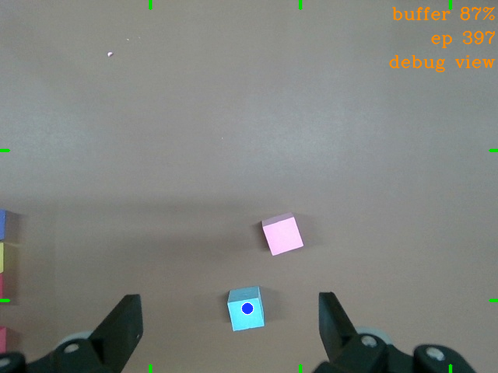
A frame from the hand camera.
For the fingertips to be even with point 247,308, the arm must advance 15.1 in.
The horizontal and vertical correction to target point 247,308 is 0.3 in right and 8.5 in down.
